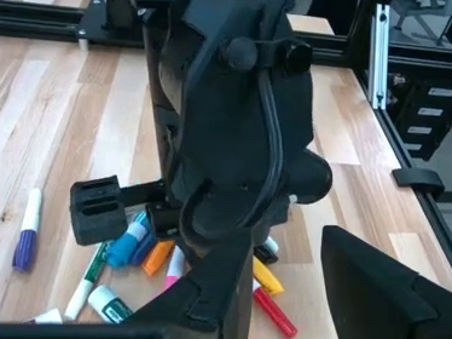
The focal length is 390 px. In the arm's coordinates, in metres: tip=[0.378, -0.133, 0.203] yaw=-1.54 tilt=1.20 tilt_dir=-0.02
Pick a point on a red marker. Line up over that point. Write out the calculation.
Red marker: pixel (289, 329)
Spot straight below the gripper: below the image
Offset right in the image ≈ 0.041 m
Offset up in the image ≈ 0.081 m
Image right, in the arm's axes = (cos(yaw), sin(yaw)) = (cos(-1.54), sin(-1.54)) = (0.031, -1.000)
Image up, in the arm's axes = (-sin(yaw), cos(yaw)) = (1.000, 0.031)
Move = offset right × image right + offset up × image up = 0.041 × (0.031, -1.000) + 0.081 × (1.000, 0.031) = (0.082, -0.038) m
New position = tip + move = (0.378, -0.133) + (0.082, -0.038) = (0.460, -0.171) m
Distance to move = √(0.082² + (-0.038)²) = 0.090 m
Lined up before the move (within 0.02 m)? 0.090 ≥ 0.02, so no
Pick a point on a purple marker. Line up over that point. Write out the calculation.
Purple marker: pixel (25, 246)
Spot straight below the gripper: below the image
Offset right in the image ≈ -0.179 m
Offset up in the image ≈ 0.133 m
Image right, in the arm's axes = (cos(yaw), sin(yaw)) = (cos(-1.54), sin(-1.54)) = (0.031, -1.000)
Image up, in the arm's axes = (-sin(yaw), cos(yaw)) = (1.000, 0.031)
Move = offset right × image right + offset up × image up = -0.179 × (0.031, -1.000) + 0.133 × (1.000, 0.031) = (0.127, 0.183) m
New position = tip + move = (0.378, -0.133) + (0.127, 0.183) = (0.505, 0.050) m
Distance to move = √(0.127² + 0.183²) = 0.223 m
Lined up before the move (within 0.02 m)? 0.223 ≥ 0.02, so no
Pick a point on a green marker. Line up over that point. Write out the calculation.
Green marker: pixel (96, 266)
Spot straight below the gripper: below the image
Offset right in the image ≈ -0.119 m
Offset up in the image ≈ 0.122 m
Image right, in the arm's axes = (cos(yaw), sin(yaw)) = (cos(-1.54), sin(-1.54)) = (0.031, -1.000)
Image up, in the arm's axes = (-sin(yaw), cos(yaw)) = (1.000, 0.031)
Move = offset right × image right + offset up × image up = -0.119 × (0.031, -1.000) + 0.122 × (1.000, 0.031) = (0.118, 0.123) m
New position = tip + move = (0.378, -0.133) + (0.118, 0.123) = (0.496, -0.010) m
Distance to move = √(0.118² + 0.123²) = 0.170 m
Lined up before the move (within 0.02 m)? 0.170 ≥ 0.02, so no
